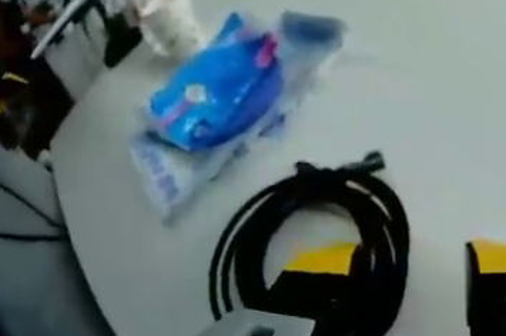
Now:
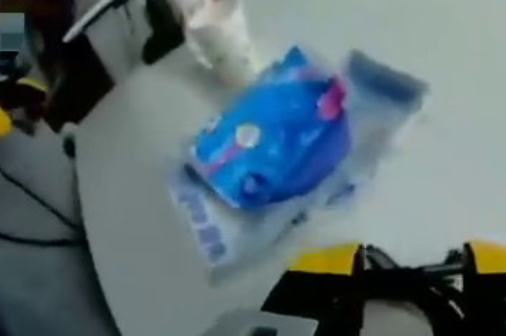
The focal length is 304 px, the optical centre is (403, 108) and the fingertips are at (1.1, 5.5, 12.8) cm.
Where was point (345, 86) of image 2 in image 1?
[276, 38]
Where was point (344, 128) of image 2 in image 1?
[277, 73]
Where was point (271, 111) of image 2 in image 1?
[214, 72]
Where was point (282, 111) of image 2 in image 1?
[224, 70]
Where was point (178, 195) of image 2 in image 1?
[140, 154]
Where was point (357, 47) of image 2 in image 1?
[291, 12]
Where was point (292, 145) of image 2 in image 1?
[232, 93]
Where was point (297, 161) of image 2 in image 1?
[236, 106]
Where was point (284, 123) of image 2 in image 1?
[226, 79]
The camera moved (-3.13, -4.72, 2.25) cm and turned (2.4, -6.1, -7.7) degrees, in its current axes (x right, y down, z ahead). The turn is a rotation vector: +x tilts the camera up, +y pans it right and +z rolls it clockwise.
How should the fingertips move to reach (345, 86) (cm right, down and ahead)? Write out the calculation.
Match in image 1: (276, 38)
Lens distortion: too large to triangulate
Depth by eye ≈ 26.6 cm
Right of the camera = (x − centre x) × depth / focal length = (345 − 403) × 26.6 / 304 = -5.1 cm
Down from the camera = (y − centre y) × depth / focal length = (86 − 108) × 26.6 / 304 = -1.9 cm
Offset = (right, down, depth) − fingertips = (-5.1, -1.9, 26.6) − (1.1, 5.5, 12.8) = (-6.2, -7.4, 13.8) cm
Between the fingers? no
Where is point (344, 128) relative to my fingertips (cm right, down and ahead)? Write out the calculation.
Match in image 1: (277, 73)
Lens distortion: too large to triangulate
Depth by eye ≈ 22.6 cm
Right of the camera = (x − centre x) × depth / focal length = (344 − 403) × 22.6 / 304 = -4.4 cm
Down from the camera = (y − centre y) × depth / focal length = (128 − 108) × 22.6 / 304 = 1.5 cm
Offset = (right, down, depth) − fingertips = (-4.4, 1.5, 22.6) − (1.1, 5.5, 12.8) = (-5.5, -4.0, 9.8) cm
Between the fingers? no
